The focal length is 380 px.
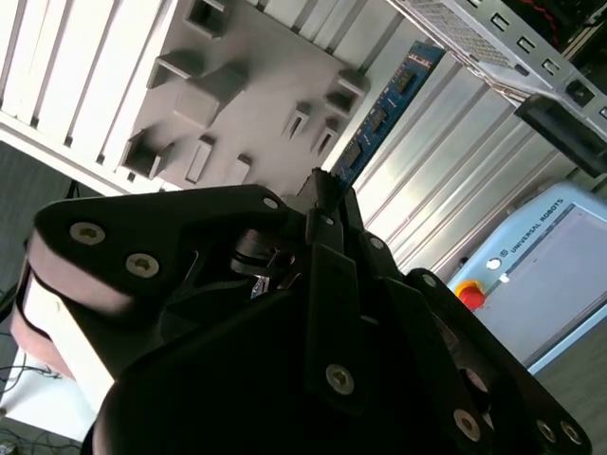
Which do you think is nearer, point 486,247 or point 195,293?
point 195,293

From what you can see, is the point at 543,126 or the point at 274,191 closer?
the point at 543,126

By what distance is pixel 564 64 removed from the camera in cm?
22.9

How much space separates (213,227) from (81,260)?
1.40 inches

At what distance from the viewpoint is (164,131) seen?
1.374ft

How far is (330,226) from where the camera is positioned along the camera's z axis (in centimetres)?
12.4

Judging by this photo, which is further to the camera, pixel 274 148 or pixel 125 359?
pixel 274 148

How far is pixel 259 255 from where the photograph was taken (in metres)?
0.114

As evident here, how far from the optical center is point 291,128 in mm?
402

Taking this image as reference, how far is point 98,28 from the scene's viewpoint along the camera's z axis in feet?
1.233

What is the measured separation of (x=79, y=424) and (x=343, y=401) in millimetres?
2310

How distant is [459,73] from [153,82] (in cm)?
30.9

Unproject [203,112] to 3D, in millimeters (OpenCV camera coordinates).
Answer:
(-72, -81, 272)

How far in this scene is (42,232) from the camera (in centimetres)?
7.0

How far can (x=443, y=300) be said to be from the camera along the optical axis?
11.9 centimetres

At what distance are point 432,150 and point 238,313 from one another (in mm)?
399

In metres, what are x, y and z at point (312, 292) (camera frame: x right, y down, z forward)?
(0.002, 0.015, 0.085)

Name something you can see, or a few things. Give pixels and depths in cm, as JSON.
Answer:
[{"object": "ram", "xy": [379, 113], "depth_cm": 15.4}, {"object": "tray", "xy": [257, 105], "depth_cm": 40.3}]
